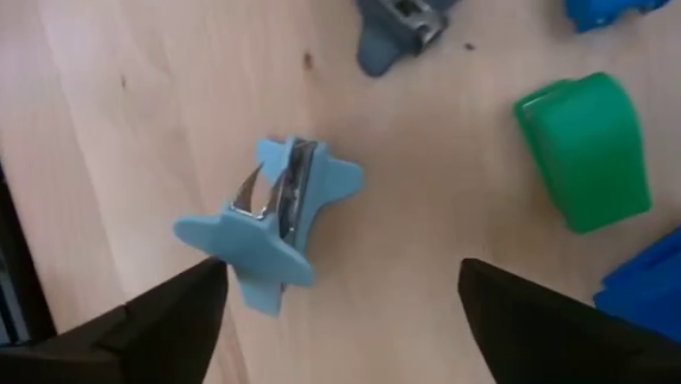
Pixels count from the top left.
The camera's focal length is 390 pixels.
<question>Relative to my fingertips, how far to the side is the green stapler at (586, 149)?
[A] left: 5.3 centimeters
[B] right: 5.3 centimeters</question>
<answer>[B]</answer>
